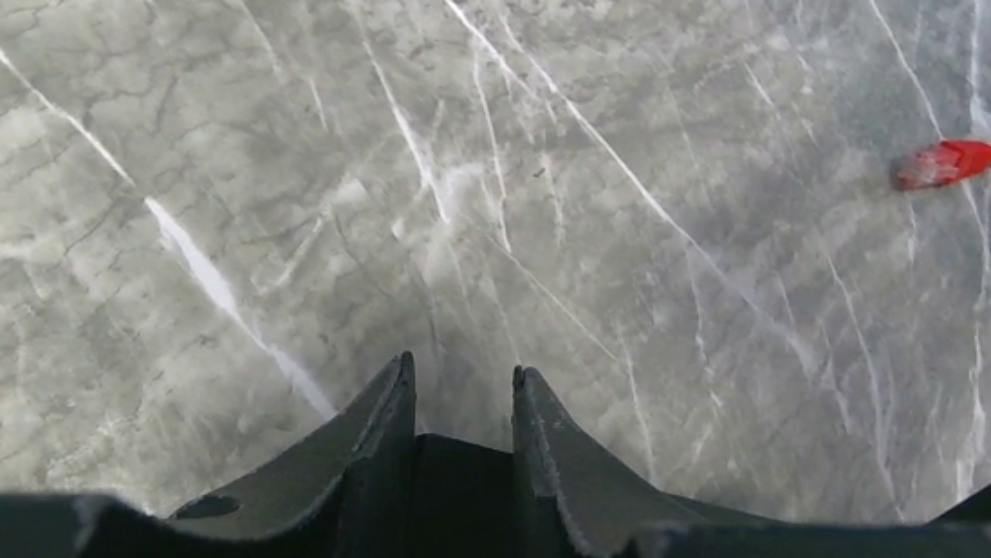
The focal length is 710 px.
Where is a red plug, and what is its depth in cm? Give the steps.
Pixel: (946, 161)
Opposite edges: (893, 182), (989, 145)
Size in pixels = sqrt((989 - 893)^2 + (182 - 145)^2) = 103 px
Real size: about 3.6 cm
Depth = focal length * real size / size in pixels = 710 * 3.6 / 103 = 24.8 cm
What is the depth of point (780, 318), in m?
0.210
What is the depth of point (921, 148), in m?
0.243
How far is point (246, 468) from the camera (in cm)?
15.0
